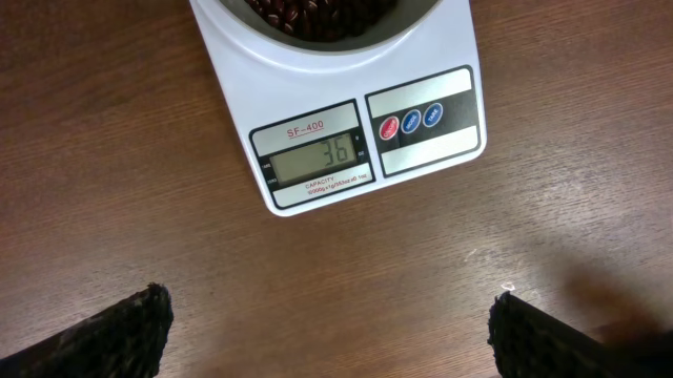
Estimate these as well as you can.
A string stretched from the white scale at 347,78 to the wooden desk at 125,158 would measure 15.4 centimeters.
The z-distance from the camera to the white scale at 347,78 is 20.2 centimeters.
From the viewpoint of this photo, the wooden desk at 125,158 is 22.4 centimeters away.
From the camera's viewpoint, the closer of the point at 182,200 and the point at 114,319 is the point at 114,319.
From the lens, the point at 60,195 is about 22.6 centimeters away.
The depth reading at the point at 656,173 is 26.2 centimeters.
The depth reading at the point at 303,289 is 26.0 centimeters.
